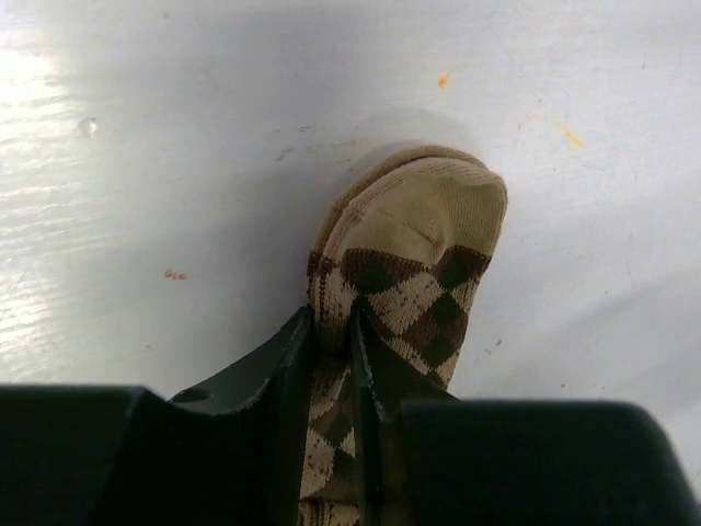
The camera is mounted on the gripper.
From the hand's current position, the tan sock near (405,246) is to the right.
Projected onto the approach axis, the distance from the fingertips to the tan sock near (405,246) comes to 21 millimetres.
